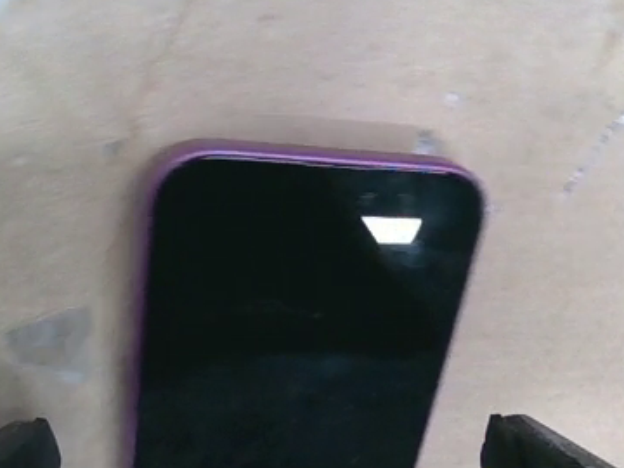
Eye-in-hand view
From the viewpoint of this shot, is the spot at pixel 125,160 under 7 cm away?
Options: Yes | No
No
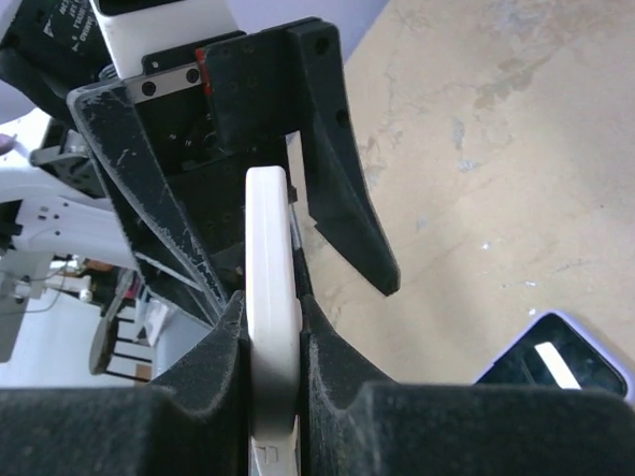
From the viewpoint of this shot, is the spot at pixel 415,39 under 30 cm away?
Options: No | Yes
No
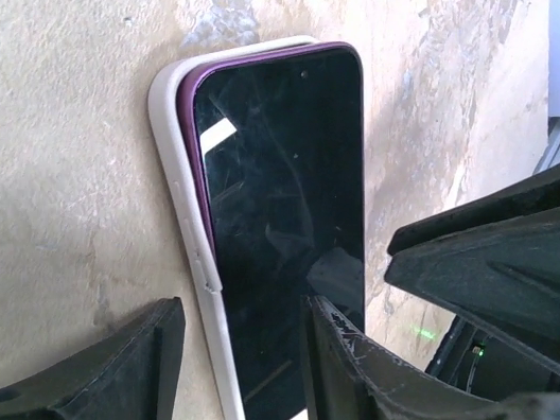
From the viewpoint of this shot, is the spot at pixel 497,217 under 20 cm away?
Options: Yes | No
Yes
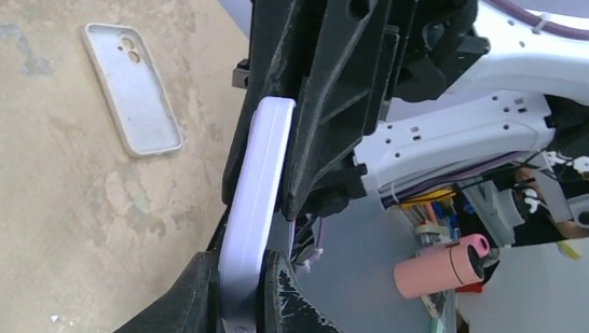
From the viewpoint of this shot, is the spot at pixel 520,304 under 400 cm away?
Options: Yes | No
Yes
